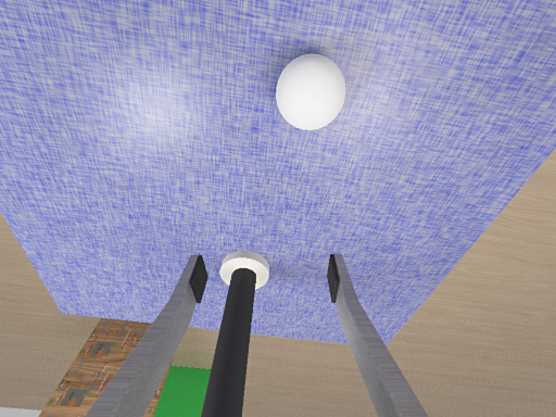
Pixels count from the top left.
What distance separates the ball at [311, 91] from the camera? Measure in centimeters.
22.8 cm, roughly.
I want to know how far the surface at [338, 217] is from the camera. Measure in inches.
The camera is 15.8 in from the surface at [338, 217].
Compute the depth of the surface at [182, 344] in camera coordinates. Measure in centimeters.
218.2 cm or so.
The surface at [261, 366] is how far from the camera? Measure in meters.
Looks like 2.395 m.
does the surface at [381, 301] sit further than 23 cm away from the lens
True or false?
True
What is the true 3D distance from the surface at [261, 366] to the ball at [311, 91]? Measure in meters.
It's about 2.715 m.
